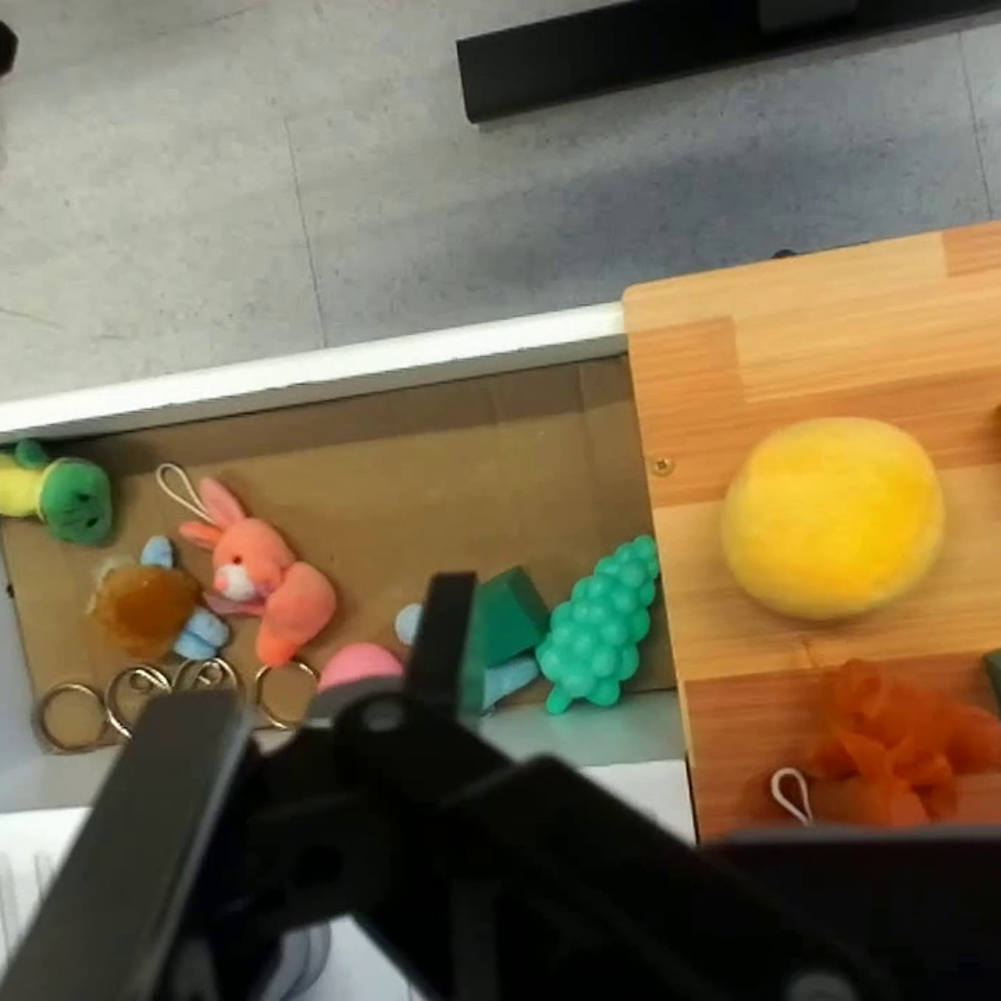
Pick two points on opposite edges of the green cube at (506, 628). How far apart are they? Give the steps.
True span ≈ 3.5 cm
Endpoints: (482, 582), (520, 654)
Span in pixels = √((520 - 482)² + (654 - 582)²) = 81 px
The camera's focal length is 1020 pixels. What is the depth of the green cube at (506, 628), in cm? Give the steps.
Distance = focal length × true span / span in pixels = 1020 × 3.5 / 81 = 44.1 cm
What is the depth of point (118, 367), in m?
1.000
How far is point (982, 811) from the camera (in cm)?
33.8
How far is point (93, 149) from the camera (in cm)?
99.2
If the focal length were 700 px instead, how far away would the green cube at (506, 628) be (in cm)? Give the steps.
Distance = focal length × true span / span in pixels = 700 × 3.5 / 81 = 30.2 cm
